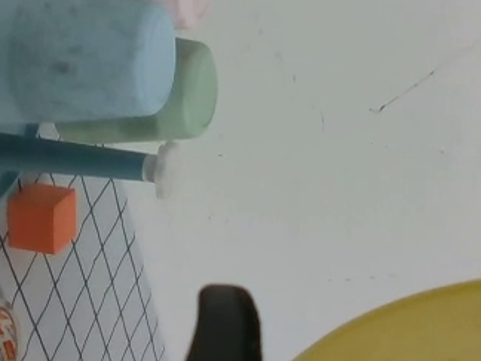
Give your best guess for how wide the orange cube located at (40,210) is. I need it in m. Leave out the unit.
0.046
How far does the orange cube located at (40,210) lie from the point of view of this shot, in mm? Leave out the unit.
569
